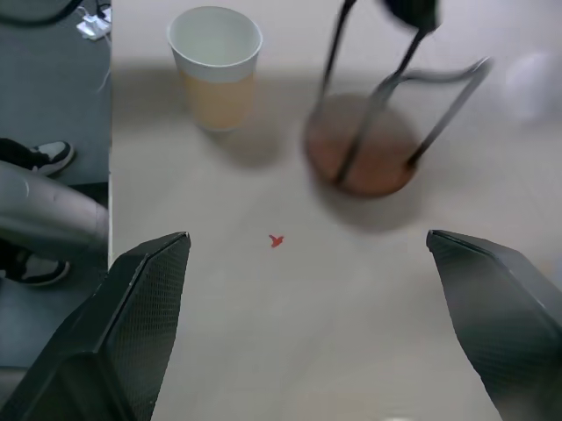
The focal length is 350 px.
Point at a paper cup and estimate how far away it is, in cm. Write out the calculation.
Pixel: (215, 43)
Edge pixels: (182, 78), (257, 54)
Size in pixels = sqrt((257 - 182)^2 + (78 - 54)^2) = 79 px
Actual size: about 6.4 cm
Distance = focal length * actual size / size in pixels = 350 * 6.4 / 79 = 28.4 cm
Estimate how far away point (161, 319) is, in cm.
7.8
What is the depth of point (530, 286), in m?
0.07
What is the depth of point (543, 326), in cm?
6.1
